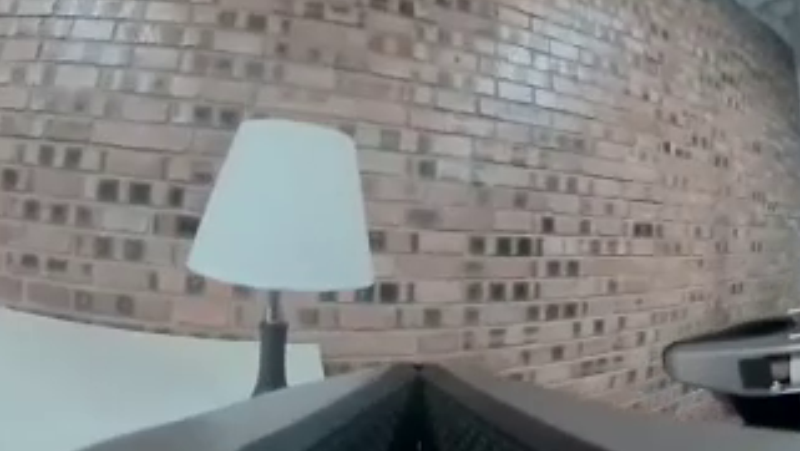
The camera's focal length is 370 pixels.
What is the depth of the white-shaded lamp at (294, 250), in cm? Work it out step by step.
Physical size ≈ 18.9 cm
Edge pixels: (187, 266), (368, 240)
Size in pixels = √((368 − 187)² + (266 − 240)²) = 183 px
Distance = focal length × physical size ÷ size in pixels = 370 × 18.9 ÷ 183 = 38.2 cm
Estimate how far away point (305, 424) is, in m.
0.070
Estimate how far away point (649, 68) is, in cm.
123.4
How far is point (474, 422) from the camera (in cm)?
7.7
